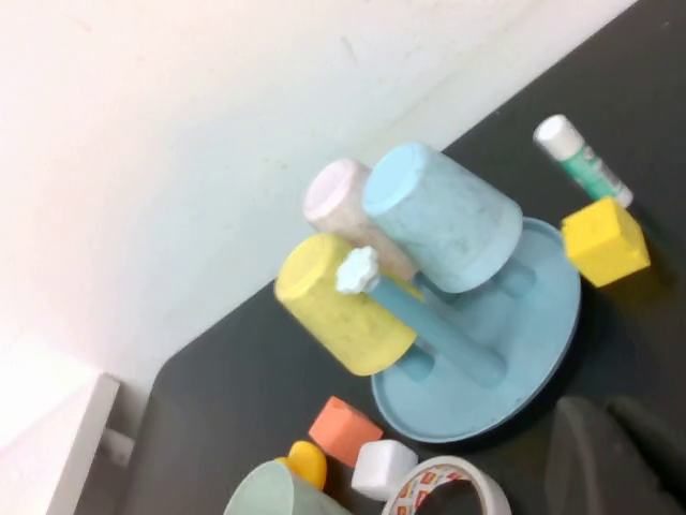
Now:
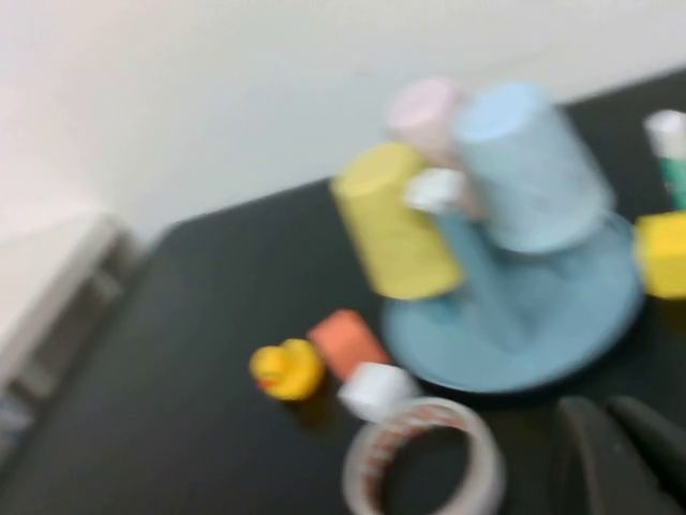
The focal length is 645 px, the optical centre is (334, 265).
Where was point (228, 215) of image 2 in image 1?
[210, 336]
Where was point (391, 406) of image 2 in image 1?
[399, 479]
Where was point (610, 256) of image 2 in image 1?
[550, 264]
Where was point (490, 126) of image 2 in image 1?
[387, 195]
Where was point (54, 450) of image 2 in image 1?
out of view
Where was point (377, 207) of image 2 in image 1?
[317, 300]
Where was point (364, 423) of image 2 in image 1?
[383, 503]
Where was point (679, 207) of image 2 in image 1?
[595, 198]
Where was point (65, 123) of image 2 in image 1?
[33, 307]
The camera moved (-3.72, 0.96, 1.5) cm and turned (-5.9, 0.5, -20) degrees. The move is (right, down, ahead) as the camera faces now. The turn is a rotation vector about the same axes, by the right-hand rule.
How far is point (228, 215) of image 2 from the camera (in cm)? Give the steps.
Match in image 1: (210, 336)
Lens distortion: small
Without the rotation = (210, 336) rotated by (5.9, -0.5, 20) degrees = (199, 223)
Shift in x = 199 − 228 = -29 px
Pixels from centre = 199 − 334 = -135 px
Depth = (focal length × move right − pixels from centre × move ahead) ÷ shift = (645 × (-3.72) − (-135) × 1.5) ÷ (-29) = (-2399.4 − (-202.5)) ÷ (-29) = -2196.9 ÷ (-29) = 75.8 cm
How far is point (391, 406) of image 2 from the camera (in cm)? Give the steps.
Match in image 1: (399, 479)
Lens distortion: small
Without the rotation = (399, 479) rotated by (5.9, -0.5, 20) degrees = (328, 417)
Shift in x = 328 − 391 = -63 px
Pixels from centre = 328 − 334 = -6 px
Depth = (focal length × move right − pixels from centre × move ahead) ÷ shift = (645 × (-3.72) − (-6) × 1.5) ÷ (-63) = (-2399.4 − (-9)) ÷ (-63) = -2390.4 ÷ (-63) = 37.9 cm
